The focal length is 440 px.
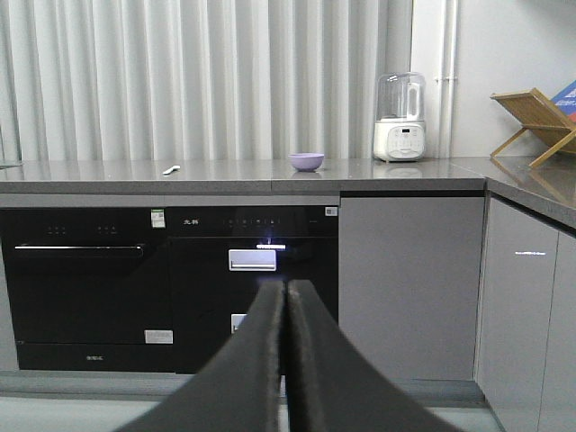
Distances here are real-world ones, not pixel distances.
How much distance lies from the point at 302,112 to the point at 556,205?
1233mm

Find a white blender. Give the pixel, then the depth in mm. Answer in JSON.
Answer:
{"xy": [398, 117], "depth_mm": 1869}

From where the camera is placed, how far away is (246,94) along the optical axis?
2.032m

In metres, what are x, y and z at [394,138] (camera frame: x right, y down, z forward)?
(0.433, -0.259, 1.805)

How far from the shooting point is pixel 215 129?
2070mm

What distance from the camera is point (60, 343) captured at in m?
1.628

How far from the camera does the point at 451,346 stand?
5.078ft

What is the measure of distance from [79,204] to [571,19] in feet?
6.741

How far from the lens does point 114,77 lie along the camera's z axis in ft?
6.856

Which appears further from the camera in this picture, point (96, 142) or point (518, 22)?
point (96, 142)

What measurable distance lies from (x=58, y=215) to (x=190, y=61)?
909mm

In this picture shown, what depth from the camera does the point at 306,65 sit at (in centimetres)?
200.5

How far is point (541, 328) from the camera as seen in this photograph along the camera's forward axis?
3.658 ft

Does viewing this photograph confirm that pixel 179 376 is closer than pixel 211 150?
Yes

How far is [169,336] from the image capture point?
159.8 centimetres

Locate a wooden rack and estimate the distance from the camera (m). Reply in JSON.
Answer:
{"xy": [535, 127], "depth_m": 1.771}

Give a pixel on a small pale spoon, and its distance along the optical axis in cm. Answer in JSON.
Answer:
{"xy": [172, 168], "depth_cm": 171.2}

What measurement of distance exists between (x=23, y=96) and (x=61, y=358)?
4.009 feet

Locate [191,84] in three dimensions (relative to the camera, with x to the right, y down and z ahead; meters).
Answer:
(-0.440, -0.540, 2.042)

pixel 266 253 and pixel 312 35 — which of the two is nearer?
pixel 266 253
